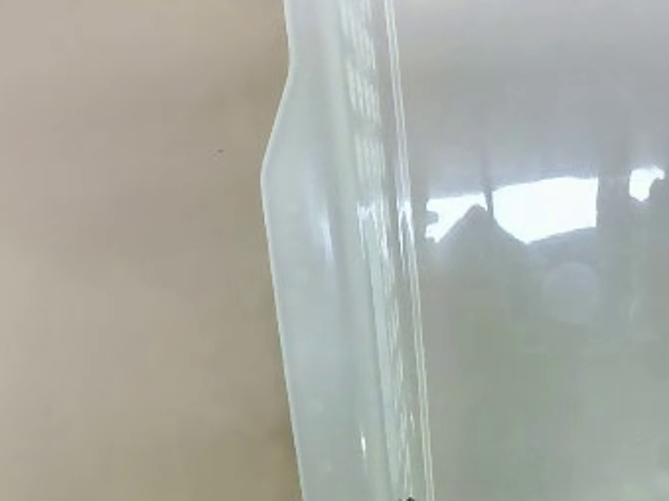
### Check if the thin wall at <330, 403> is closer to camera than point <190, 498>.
Yes.

